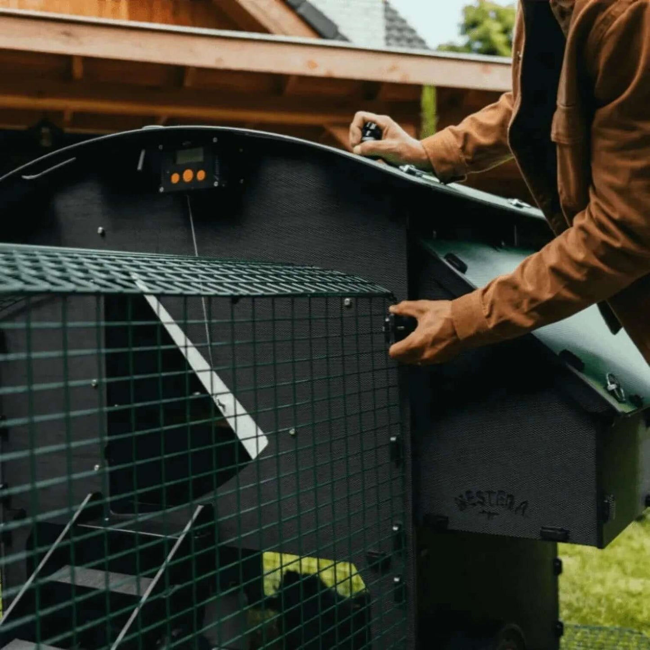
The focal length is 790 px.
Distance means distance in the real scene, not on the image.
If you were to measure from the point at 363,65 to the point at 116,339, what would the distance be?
2.55 m

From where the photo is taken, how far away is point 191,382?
6.83 feet

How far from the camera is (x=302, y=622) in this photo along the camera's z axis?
5.14 ft

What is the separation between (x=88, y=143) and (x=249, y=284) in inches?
32.7

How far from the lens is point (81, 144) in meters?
2.06

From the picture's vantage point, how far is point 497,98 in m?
4.53

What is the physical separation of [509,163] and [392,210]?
10.3 feet

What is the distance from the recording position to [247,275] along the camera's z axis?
5.18 feet

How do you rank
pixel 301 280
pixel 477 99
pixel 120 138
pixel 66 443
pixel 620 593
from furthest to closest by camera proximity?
pixel 477 99, pixel 620 593, pixel 120 138, pixel 301 280, pixel 66 443

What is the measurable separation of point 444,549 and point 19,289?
50.8 inches

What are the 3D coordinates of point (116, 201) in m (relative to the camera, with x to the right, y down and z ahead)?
(-0.56, -0.33, 2.12)

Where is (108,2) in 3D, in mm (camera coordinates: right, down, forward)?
(-1495, -2231, 5445)

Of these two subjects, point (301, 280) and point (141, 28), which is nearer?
point (301, 280)

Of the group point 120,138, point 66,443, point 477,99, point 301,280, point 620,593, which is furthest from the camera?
point 477,99

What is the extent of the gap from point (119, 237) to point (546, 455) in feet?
4.04

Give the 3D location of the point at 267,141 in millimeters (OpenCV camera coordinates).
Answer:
(-139, -445, 1908)

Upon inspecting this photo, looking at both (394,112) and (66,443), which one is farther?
(394,112)

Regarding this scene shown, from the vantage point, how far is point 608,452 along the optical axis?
171 cm

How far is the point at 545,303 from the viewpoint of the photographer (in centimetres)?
150

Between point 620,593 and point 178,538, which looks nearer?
point 178,538

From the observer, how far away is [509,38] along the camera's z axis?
31.8 feet

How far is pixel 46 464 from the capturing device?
2.21m

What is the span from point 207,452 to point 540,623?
46.5 inches
